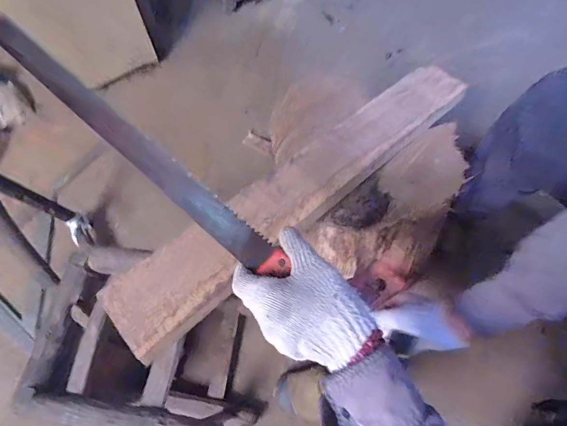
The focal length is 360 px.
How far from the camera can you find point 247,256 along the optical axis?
366 millimetres

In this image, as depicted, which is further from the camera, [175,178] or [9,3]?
[9,3]

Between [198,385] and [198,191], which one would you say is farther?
[198,385]

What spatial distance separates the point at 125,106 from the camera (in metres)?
1.36

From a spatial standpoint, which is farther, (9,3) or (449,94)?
(9,3)

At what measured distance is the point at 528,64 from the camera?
4.546 ft

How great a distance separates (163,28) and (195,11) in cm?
16.3

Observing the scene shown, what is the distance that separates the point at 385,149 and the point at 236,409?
60.9 centimetres

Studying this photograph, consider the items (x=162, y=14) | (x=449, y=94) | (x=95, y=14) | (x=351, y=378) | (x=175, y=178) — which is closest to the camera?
(x=351, y=378)

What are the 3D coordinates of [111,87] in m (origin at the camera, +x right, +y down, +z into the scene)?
(-0.631, -0.457, 1.304)

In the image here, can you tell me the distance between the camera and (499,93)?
1.44 m

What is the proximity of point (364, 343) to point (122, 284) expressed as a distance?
0.35m

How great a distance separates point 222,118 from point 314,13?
576mm

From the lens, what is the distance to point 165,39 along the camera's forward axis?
51.55 inches

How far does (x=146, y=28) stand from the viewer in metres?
1.23

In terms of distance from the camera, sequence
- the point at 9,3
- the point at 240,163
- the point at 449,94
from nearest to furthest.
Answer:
the point at 449,94 < the point at 9,3 < the point at 240,163

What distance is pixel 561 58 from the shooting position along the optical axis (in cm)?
136.2

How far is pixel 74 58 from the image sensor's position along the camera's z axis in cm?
118.3

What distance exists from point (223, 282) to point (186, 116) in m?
1.13

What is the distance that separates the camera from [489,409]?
73.0 centimetres

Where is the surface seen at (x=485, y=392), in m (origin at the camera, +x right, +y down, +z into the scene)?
(0.405, 0.361, 0.746)

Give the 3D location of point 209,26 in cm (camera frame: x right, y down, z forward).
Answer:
(-29.5, -73.5, 142.2)

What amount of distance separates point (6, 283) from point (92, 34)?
806 mm
